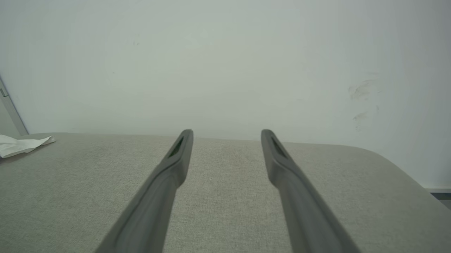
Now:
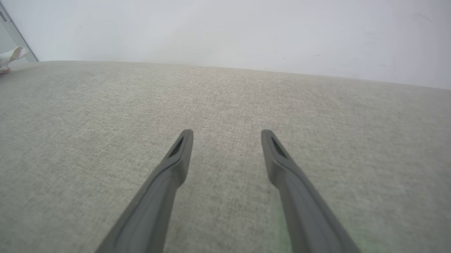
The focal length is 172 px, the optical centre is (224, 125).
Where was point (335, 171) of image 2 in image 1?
[233, 190]
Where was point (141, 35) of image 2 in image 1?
[129, 112]
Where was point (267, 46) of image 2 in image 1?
[219, 119]
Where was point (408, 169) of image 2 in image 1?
[262, 186]
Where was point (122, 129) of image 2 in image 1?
[141, 182]
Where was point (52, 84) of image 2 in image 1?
[80, 158]
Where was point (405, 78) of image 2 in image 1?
[304, 133]
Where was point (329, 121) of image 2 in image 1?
[238, 169]
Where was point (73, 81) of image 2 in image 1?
[95, 155]
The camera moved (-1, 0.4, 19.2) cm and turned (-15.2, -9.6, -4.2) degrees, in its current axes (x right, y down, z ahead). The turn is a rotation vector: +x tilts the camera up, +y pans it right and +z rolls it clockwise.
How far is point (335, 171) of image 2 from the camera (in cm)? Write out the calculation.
Match in image 1: (233, 190)
Lens distortion: small
Corrected for the turn = (233, 190) rotated by (15.2, 9.6, 4.2) degrees = (258, 144)
Disparity in x = 258 - 335 = -77 px
Pixels from centre = 258 - 224 = 34 px
Depth = (focal length * move right - pixels from centre * move ahead) / disparity = (172 * (-1) - 34 * 19.2) / (-77) = (-172 - 652.8) / (-77) = -824.8 / (-77) = 10.7 cm
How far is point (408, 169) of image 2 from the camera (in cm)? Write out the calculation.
Match in image 1: (262, 186)
Lens distortion: too large to triangulate
Estimated depth ~ 10.6 cm
